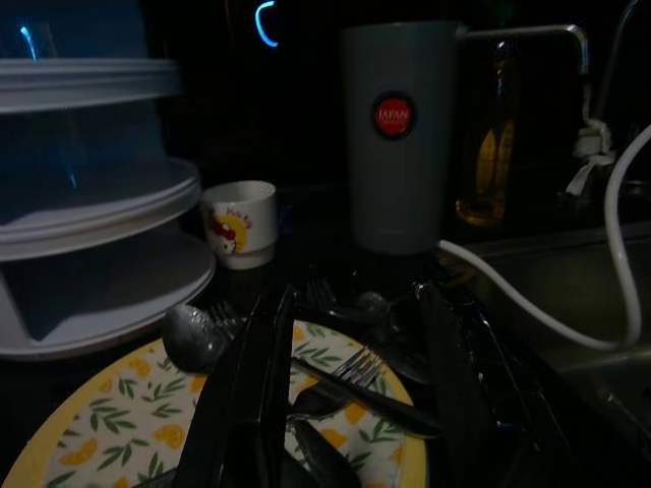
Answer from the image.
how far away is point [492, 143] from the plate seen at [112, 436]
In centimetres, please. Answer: Around 47.6 cm, point to point.
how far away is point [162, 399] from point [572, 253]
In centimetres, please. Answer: Around 48.5 cm, point to point.
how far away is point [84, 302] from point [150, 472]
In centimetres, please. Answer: Around 19.8 cm, point to point.
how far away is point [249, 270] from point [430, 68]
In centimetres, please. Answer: Around 26.4 cm, point to point.
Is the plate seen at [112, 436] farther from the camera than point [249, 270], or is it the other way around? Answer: Point [249, 270] is deeper.
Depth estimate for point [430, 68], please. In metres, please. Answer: I'd estimate 0.377 m.
